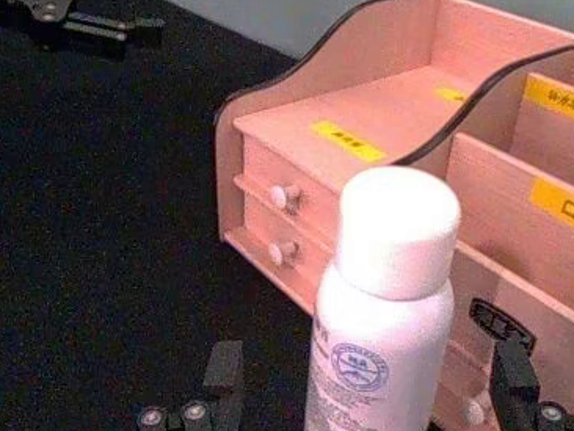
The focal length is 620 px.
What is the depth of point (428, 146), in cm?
30.4
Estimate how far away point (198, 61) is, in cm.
65.1
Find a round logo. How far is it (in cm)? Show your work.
Pixel: (359, 367)
Opposite edges: (331, 358), (386, 380)
Span in pixels = √((386 - 331)² + (380 - 358)²) = 59 px
True span ≈ 1.8 cm
Depth = focal length · true span / span in pixels = 620 · 1.8 / 59 = 18.9 cm
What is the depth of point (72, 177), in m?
0.43
